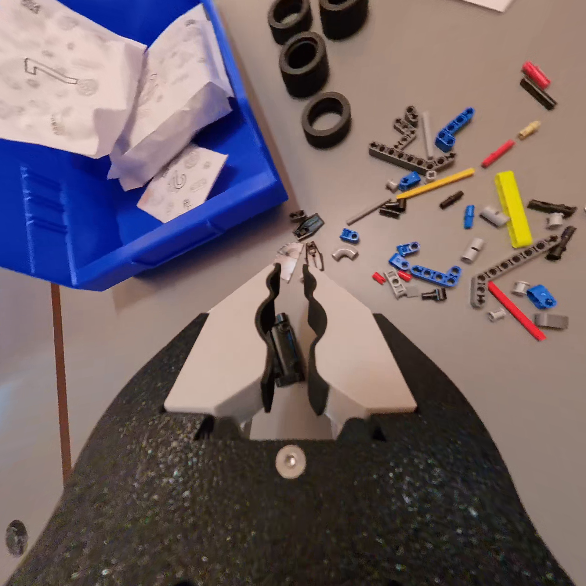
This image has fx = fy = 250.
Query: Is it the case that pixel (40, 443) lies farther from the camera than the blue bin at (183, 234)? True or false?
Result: true
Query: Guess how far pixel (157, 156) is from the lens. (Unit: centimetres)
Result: 24.4 cm
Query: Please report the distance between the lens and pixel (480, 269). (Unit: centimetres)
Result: 17.6 cm
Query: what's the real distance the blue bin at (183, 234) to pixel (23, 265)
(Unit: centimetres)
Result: 12.2 cm
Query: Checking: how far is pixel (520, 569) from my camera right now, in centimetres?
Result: 3.8 cm
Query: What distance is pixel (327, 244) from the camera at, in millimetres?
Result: 210 mm
